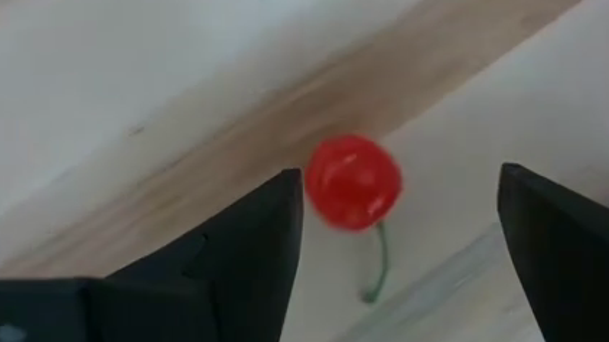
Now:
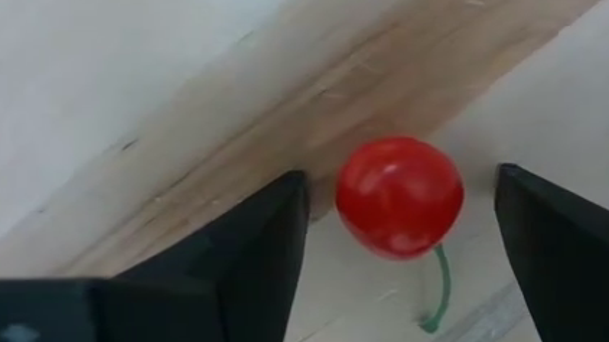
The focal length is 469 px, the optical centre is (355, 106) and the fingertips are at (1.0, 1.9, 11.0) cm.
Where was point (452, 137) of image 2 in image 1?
[400, 140]
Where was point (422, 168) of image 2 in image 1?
[371, 161]
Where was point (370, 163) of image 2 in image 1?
[330, 156]
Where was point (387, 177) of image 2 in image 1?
[344, 168]
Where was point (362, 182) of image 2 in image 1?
[325, 171]
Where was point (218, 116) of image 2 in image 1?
[215, 112]
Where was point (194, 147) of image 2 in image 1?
[192, 136]
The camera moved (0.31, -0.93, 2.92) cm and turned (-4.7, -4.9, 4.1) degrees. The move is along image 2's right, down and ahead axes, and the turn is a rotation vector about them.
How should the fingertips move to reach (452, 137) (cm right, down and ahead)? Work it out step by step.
Match in image 1: (400, 140)
Lens distortion: small
Without the rotation = (400, 140) rotated by (4.7, 4.9, -4.1) degrees = (442, 97)
Shift in y = 97 − 137 = -40 px
Pixels from centre = 97 − 106 = -9 px
Depth = (focal length × move down − pixels from centre × move ahead) ÷ shift = (469 × (-0.93) − (-9) × 2.92) ÷ (-40) = (-436.17 − (-26.28)) ÷ (-40) = -409.89 ÷ (-40) = 10.2 cm
Right of the camera = (x − centre x) × depth ÷ focal length = (452 − 355) × 10.2 ÷ 469 = 2.1 cm
Down from the camera = (y − centre y) × depth ÷ focal length = (137 − 106) × 10.2 ÷ 469 = 0.7 cm
From the fingertips = (right, down, depth) − fingertips = (2.1, 0.7, 10.2) − (1.0, 1.9, 11.0) = (1.1, -1.2, -0.8) cm
Would the fingertips close on that exact spot? maybe
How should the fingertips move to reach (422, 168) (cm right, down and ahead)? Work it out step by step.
Match in image 1: (371, 161)
Lens distortion: small
Without the rotation = (371, 161) rotated by (4.7, 4.9, -4.1) degrees = (414, 120)
Shift in y = 120 − 168 = -48 px
Pixels from centre = 120 − 106 = 14 px
Depth = (focal length × move down − pixels from centre × move ahead) ÷ shift = (469 × (-0.93) − 14 × 2.92) ÷ (-48) = (-436.17 − 40.88) ÷ (-48) = -477.05 ÷ (-48) = 9.9 cm
Right of the camera = (x − centre x) × depth ÷ focal length = (422 − 355) × 9.9 ÷ 469 = 1.4 cm
Down from the camera = (y − centre y) × depth ÷ focal length = (168 − 106) × 9.9 ÷ 469 = 1.3 cm
From the fingertips = (right, down, depth) − fingertips = (1.4, 1.3, 9.9) − (1.0, 1.9, 11.0) = (0.4, -0.6, -1.1) cm
Would the fingertips close on that exact spot? yes
